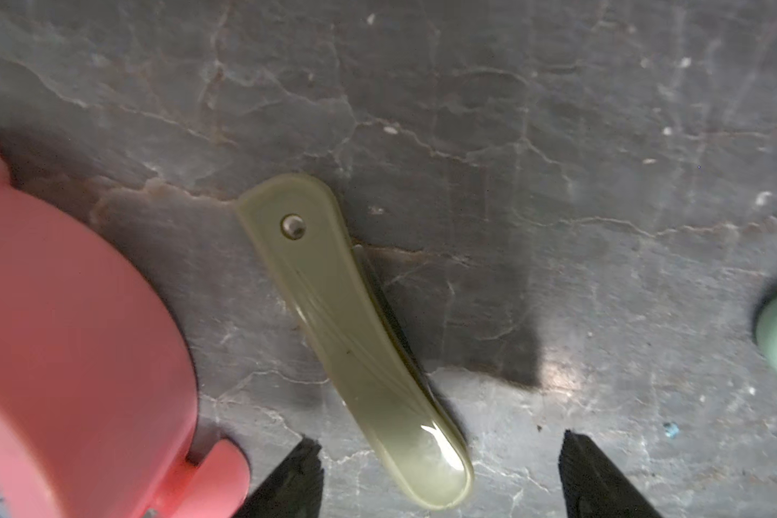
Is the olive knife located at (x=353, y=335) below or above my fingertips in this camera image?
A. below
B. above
B. above

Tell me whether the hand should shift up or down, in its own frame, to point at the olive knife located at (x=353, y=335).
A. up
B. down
A. up

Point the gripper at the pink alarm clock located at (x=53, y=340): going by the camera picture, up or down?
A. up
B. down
A. up

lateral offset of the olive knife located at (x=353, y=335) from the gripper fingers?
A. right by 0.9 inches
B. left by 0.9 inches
B. left by 0.9 inches

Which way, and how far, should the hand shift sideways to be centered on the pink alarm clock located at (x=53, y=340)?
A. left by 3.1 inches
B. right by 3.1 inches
A. left by 3.1 inches

